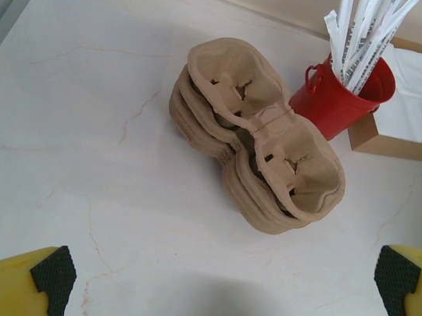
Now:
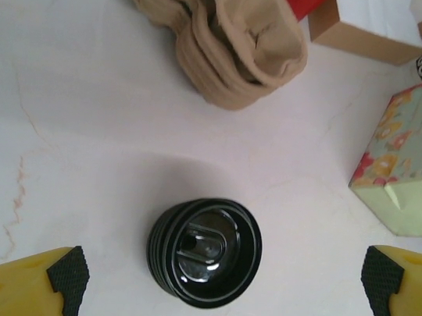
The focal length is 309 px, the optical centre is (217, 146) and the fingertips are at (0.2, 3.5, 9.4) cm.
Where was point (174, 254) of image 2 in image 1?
out of view
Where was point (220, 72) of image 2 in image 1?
[262, 207]
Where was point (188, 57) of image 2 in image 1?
[233, 189]
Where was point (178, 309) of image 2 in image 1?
out of view
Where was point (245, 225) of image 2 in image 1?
out of view
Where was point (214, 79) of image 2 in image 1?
[256, 212]
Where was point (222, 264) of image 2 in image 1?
out of view
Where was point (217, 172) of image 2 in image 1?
[262, 294]
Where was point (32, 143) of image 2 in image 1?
[96, 269]
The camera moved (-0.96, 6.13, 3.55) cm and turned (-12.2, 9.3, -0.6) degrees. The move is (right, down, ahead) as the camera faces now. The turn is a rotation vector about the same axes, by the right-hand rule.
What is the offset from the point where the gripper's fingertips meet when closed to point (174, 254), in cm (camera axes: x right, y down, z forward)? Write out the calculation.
In image 1: out of view, so can't triangulate
Estimated depth ~ 24.9 cm
Right of the camera = (x - centre x) * depth / focal length = (174 - 217) * 24.9 / 309 = -3.5 cm
Down from the camera = (y - centre y) * depth / focal length = (254 - 146) * 24.9 / 309 = 8.7 cm
From the fingertips = (right, down, depth) - fingertips = (-3.5, 8.7, 24.9) - (0.2, 3.5, 9.4) = (-3.7, 5.2, 15.5) cm
Between the fingers? no
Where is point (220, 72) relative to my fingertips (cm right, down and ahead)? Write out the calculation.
In image 1: (262, 207)
Lens distortion: small
With the camera's turn undone = (262, 207) rotated by (12.2, -9.3, 0.6) degrees = (211, 140)
Parallax in y = 140 - 72 = 68 px
Pixels from centre = 140 - 146 = -6 px
Depth = (focal length * move down - pixels from centre * move ahead) / parallax = (309 * 6.13 - (-6) * 3.55) / 68 = (1894.17 - (-21.3)) / 68 = 1915.47 / 68 = 28.2 cm
Right of the camera = (x - centre x) * depth / focal length = (220 - 217) * 28.2 / 309 = 0.3 cm
Down from the camera = (y - centre y) * depth / focal length = (72 - 146) * 28.2 / 309 = -6.8 cm
From the fingertips = (right, down, depth) - fingertips = (0.3, -6.8, 28.2) - (0.2, 3.5, 9.4) = (0.1, -10.3, 18.8) cm
Between the fingers? no
